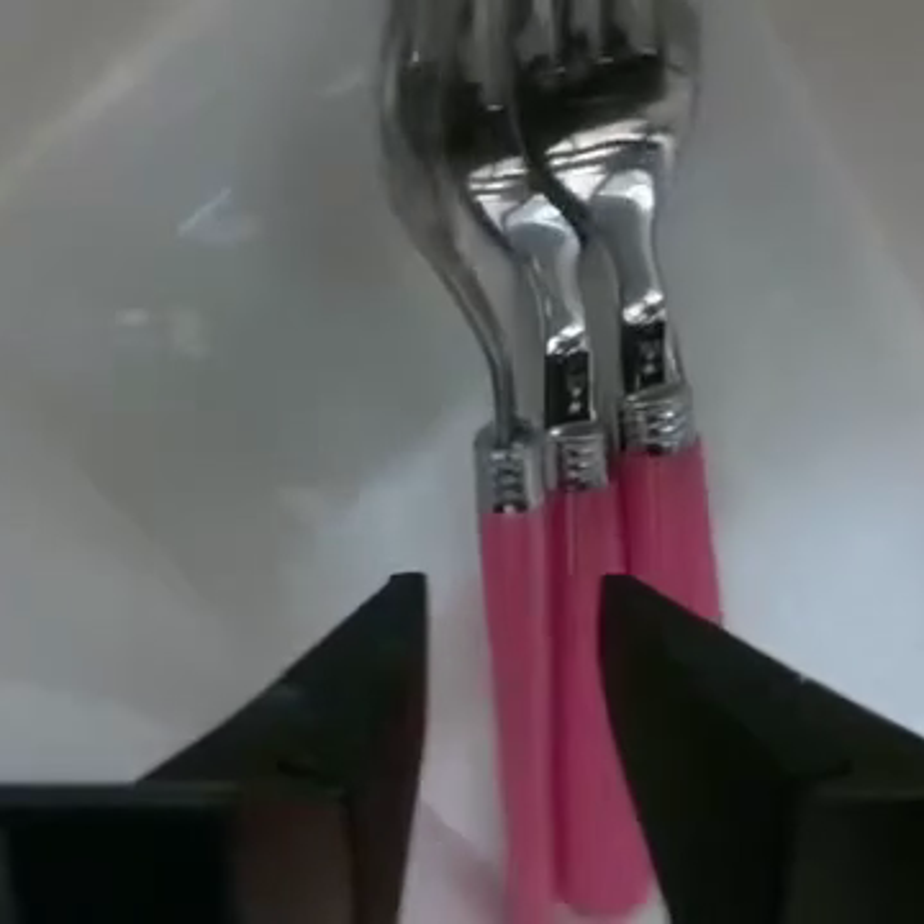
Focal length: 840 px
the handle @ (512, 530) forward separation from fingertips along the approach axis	0.5 in
